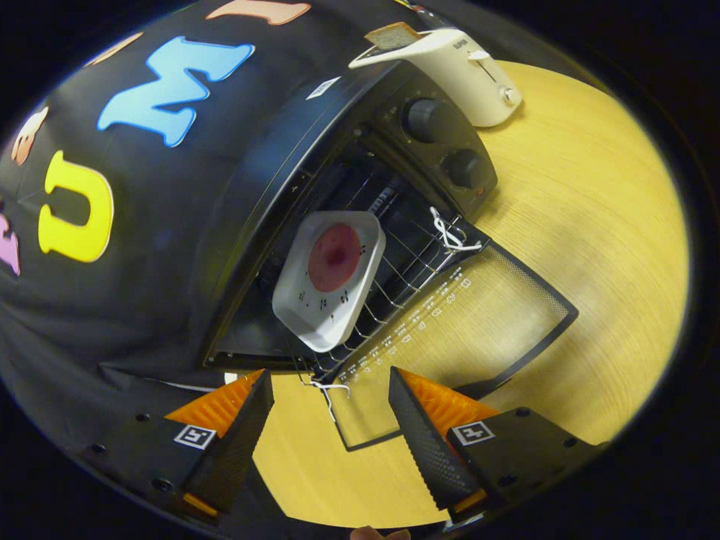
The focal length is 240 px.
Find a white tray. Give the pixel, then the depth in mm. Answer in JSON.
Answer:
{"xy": [331, 281], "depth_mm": 258}

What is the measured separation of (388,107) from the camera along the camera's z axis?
0.105 m

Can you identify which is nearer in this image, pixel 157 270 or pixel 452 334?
pixel 452 334

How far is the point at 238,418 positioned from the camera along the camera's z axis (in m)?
0.075

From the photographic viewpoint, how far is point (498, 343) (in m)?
0.171

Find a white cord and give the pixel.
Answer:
(325, 387)

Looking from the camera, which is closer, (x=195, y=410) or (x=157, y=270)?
(x=195, y=410)

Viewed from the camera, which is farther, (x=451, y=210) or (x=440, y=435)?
(x=451, y=210)

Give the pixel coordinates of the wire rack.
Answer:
(402, 270)

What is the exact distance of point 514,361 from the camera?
152mm

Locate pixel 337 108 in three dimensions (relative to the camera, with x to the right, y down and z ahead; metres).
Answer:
(-0.009, -0.100, 0.101)

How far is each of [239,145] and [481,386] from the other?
0.612 m

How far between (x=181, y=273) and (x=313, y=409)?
0.491 meters

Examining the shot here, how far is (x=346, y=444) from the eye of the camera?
207 millimetres

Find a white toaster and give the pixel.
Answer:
[461, 71]

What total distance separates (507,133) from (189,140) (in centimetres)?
59.1

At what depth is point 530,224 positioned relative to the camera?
0.190 m

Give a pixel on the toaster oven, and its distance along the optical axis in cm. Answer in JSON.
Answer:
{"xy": [327, 150], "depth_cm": 11.0}

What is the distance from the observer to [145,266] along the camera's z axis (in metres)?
0.422

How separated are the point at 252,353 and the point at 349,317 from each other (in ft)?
0.387

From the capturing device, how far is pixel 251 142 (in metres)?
0.422

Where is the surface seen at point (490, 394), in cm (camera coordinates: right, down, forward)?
(11.1, 11.5, 15.0)
